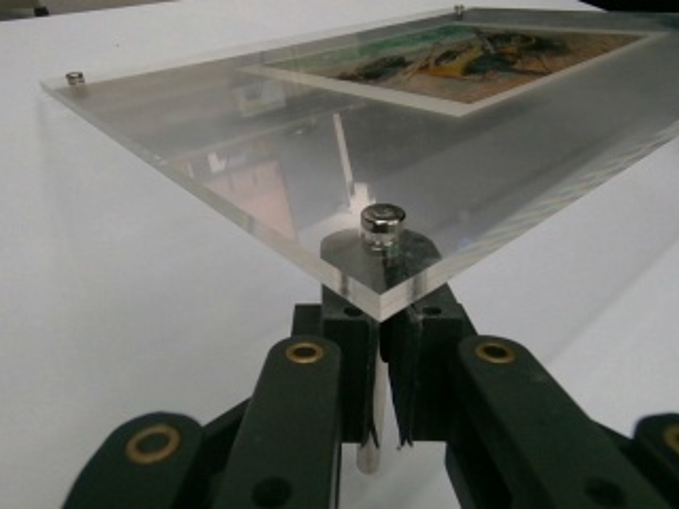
At what distance from the camera does the surface at (548, 329) appear, in m? Answer in JSON.
Answer: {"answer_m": 0.159}
Give me the depth of the surface at (141, 393). Report lengths in m. Answer in JSON.
Answer: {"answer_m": 0.125}
Along the viewing direction, how far away is the surface at (457, 463), in m? Answer in JSON.
Answer: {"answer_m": 0.075}
Compared with the surface at (111, 340), is the surface at (228, 283) closer to the camera? Answer in JSON.
Answer: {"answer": false}
